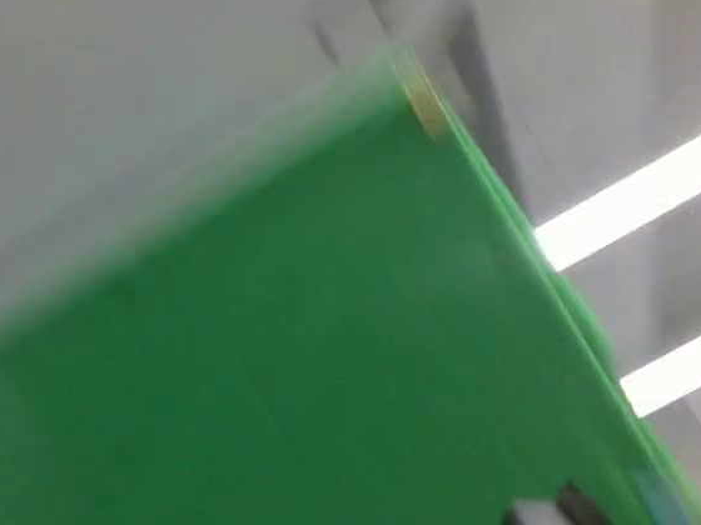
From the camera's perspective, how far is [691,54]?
1854 mm

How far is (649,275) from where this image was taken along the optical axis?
2.219 m

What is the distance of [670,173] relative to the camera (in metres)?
2.096

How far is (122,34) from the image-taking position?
1316 mm

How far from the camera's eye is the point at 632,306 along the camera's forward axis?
2220 millimetres

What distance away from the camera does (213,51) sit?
140.6 cm

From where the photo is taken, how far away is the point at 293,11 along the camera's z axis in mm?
1411
